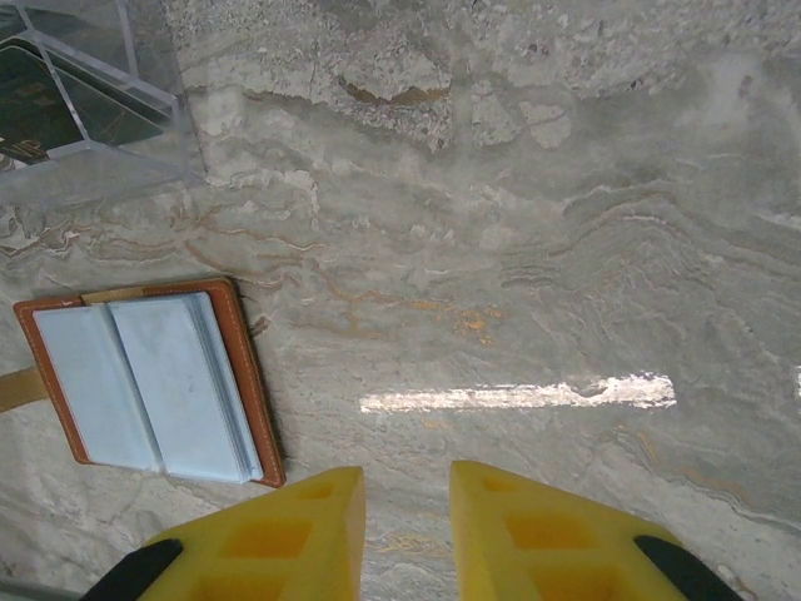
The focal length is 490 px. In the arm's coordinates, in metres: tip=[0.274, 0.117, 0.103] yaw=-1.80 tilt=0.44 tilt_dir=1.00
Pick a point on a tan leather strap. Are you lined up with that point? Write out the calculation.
Tan leather strap: pixel (20, 387)
Where the gripper would land: (508, 329)
Error right in the image ≈ -0.281 m
Error up in the image ≈ -0.067 m
Image right, in the arm's axes = (cos(yaw), sin(yaw)) = (cos(-1.80), sin(-1.80)) = (-0.227, -0.974)
Image up, in the arm's axes = (-sin(yaw), cos(yaw)) = (0.974, -0.227)
Move = error right × image right + error up × image up = -0.281 × (-0.227, -0.974) + (-0.067) × (0.974, -0.227) = (-0.001, 0.289) m
Goal = tip + move = (0.274, 0.117) + (-0.001, 0.289) = (0.273, 0.406) m
Length of the move = √((-0.001)² + 0.289²) = 0.289 m
Lined up (within 0.02 m)? 0.289 ≥ 0.02, so no
